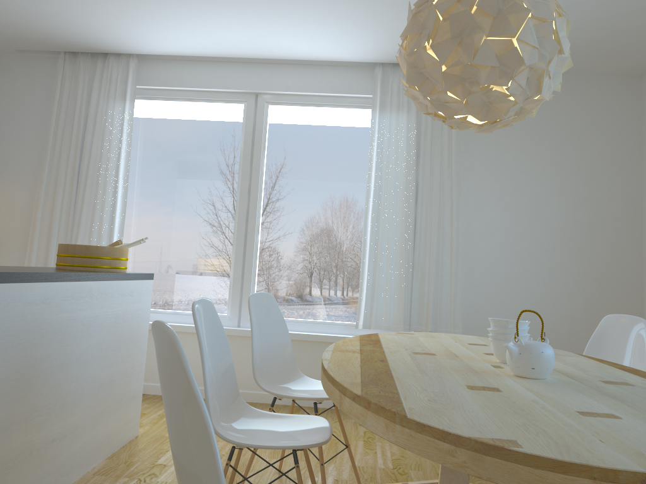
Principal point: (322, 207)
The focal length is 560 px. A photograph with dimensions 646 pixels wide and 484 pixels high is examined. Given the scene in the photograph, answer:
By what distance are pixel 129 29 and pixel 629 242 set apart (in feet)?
13.4

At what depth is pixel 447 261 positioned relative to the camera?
13.9 ft

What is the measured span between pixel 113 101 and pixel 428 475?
3.60 meters

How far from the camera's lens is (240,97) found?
4.64 metres

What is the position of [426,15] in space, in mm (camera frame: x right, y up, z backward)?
(369, 681, -1985)

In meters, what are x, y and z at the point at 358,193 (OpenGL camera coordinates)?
(0.28, 0.11, -4.52)

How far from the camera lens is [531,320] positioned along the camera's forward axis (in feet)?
13.9

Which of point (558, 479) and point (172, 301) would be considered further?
point (172, 301)

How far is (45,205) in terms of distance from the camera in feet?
14.8

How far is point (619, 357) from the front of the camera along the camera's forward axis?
2.75m

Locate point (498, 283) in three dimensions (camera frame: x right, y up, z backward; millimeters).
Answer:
(1340, -586, -4273)

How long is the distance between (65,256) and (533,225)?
10.8 feet

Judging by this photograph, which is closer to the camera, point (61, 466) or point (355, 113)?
point (61, 466)

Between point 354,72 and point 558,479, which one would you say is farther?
point 354,72

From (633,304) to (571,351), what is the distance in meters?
0.58

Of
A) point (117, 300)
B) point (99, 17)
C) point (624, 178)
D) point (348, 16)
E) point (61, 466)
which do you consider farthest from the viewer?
point (624, 178)

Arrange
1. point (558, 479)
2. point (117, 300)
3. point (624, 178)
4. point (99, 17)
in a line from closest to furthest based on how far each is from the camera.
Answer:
1. point (558, 479)
2. point (117, 300)
3. point (99, 17)
4. point (624, 178)

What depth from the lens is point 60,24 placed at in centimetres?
408

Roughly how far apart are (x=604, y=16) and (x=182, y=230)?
133 inches

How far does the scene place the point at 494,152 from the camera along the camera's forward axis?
4.40 m

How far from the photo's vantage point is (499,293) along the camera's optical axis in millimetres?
4262

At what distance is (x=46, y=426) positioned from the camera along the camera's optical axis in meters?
2.29

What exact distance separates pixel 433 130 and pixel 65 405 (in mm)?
3154
